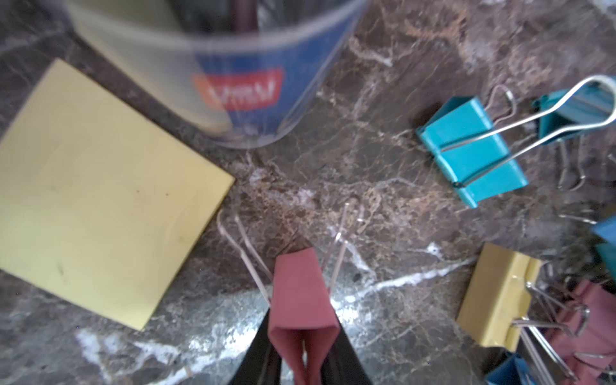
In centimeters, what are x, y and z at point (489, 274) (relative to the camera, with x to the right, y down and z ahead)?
(10.6, 4.4, 12.1)

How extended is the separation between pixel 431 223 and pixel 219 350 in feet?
0.430

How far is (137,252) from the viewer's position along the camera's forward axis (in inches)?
3.58

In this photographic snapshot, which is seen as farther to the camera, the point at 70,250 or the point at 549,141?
the point at 549,141

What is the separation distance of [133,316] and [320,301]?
0.084 m

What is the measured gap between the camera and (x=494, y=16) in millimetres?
117

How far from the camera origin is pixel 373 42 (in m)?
0.107

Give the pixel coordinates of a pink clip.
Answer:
[302,299]

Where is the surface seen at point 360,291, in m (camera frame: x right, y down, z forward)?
(0.033, 0.052, 0.120)

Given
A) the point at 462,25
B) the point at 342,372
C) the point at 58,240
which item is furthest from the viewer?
the point at 462,25

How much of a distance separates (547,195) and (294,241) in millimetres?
163

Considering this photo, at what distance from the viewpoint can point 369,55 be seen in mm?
107

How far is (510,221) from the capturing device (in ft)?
0.437

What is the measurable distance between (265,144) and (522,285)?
0.155m

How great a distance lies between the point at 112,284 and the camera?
3.58 inches

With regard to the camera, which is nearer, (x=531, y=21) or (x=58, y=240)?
(x=58, y=240)

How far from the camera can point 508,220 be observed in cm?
13.3

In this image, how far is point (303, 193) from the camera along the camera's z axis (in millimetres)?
109
